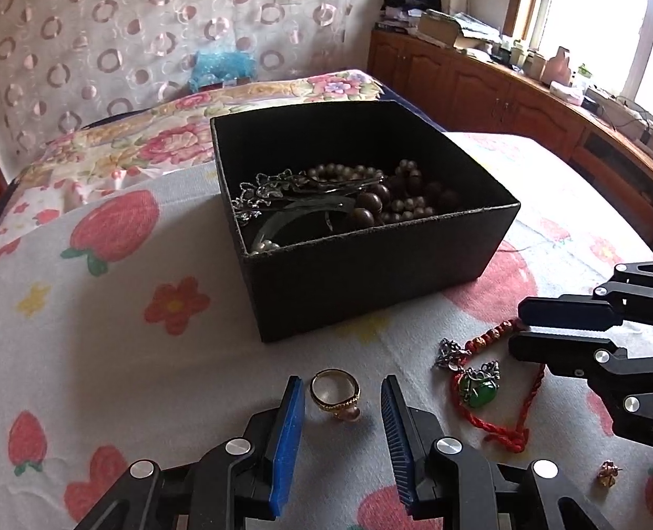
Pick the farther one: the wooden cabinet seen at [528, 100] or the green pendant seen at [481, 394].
The wooden cabinet.
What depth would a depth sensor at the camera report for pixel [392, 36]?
Roughly 1.624 metres.
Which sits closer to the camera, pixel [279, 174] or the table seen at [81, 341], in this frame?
The table seen at [81, 341].
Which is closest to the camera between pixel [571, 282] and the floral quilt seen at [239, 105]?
Pixel [571, 282].
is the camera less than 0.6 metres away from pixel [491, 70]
Nope.
